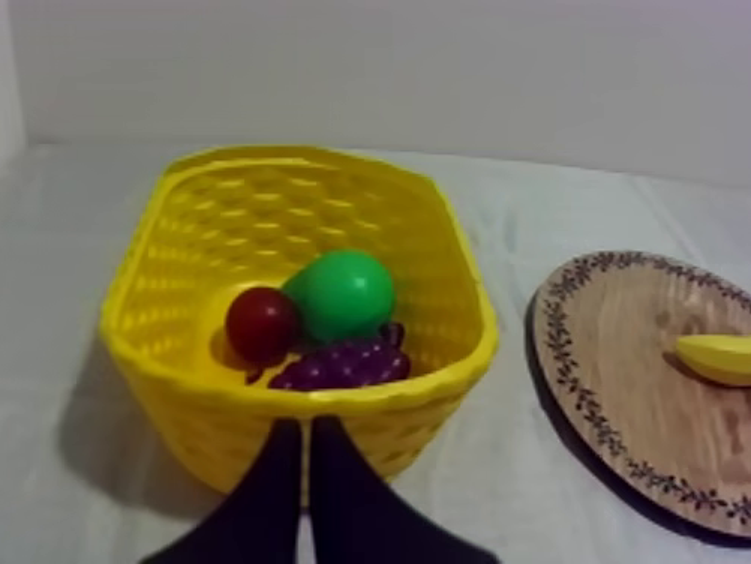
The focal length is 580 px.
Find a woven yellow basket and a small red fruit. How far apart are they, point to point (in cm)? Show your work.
Woven yellow basket: pixel (255, 206), depth ≈ 41.2 cm
Small red fruit: pixel (263, 315), depth ≈ 35.0 cm
Difference across the image ≈ 7.5 cm
Depth difference = 41.2 - 35.0 = 6.2 cm
Straight-line distance = √(difference across the image² + depth difference²) = √(7.5² + 6.2²) = 9.7 cm
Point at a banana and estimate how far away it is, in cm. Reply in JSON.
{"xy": [738, 360], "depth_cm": 34.7}
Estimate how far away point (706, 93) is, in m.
0.602
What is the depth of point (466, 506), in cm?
29.3
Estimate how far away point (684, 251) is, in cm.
51.7
